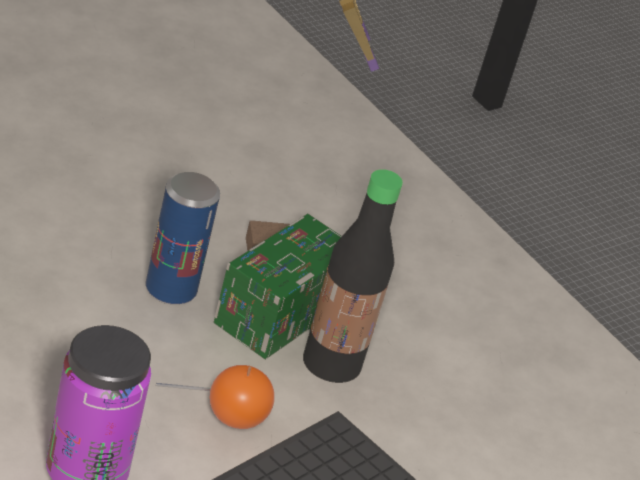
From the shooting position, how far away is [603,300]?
10.646 feet

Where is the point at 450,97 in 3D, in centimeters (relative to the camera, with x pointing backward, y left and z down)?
(-361.7, -24.1, -26.3)

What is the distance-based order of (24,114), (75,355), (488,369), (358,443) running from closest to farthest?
(75,355) → (358,443) → (488,369) → (24,114)

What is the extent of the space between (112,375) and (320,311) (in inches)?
11.76

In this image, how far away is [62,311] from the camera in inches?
75.07

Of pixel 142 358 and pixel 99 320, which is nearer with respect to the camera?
pixel 142 358

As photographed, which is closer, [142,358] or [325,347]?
[142,358]

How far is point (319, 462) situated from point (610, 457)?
307 millimetres

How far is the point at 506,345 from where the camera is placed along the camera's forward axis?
2012 millimetres

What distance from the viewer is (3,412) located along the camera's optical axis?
178.5 centimetres

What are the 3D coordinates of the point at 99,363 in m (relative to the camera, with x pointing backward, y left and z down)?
(-1.648, 0.186, 0.104)

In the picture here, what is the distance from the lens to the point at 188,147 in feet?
7.074

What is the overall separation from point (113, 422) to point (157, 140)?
1.823ft

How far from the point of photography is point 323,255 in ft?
6.339

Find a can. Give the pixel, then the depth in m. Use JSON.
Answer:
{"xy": [182, 238], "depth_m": 1.890}

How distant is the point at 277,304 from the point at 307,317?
0.078 meters

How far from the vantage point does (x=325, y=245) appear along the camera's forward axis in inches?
76.57

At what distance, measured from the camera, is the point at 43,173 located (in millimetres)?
2066

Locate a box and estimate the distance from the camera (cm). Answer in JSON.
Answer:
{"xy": [276, 286], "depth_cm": 188.0}
